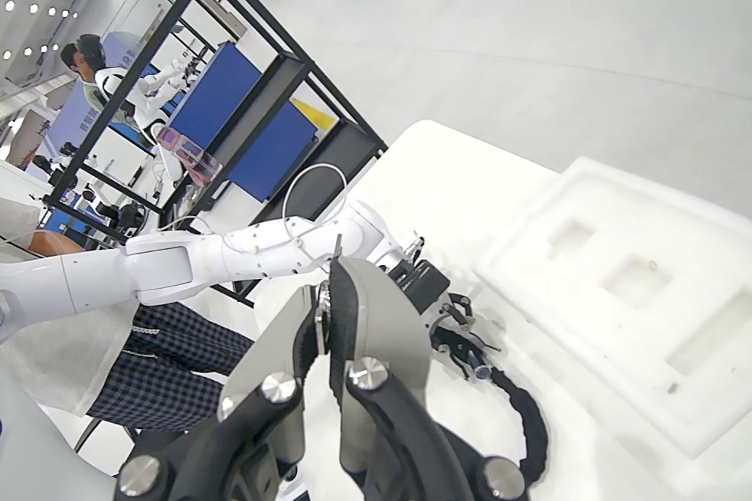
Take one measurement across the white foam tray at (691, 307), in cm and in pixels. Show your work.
True size ≈ 20.7 cm
Edges: (591, 369), (727, 210)
Size in the image = √((727 − 591)² + (369 − 210)²) = 209 px
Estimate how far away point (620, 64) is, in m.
1.202
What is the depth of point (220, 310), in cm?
230.7
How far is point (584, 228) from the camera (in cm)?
42.8
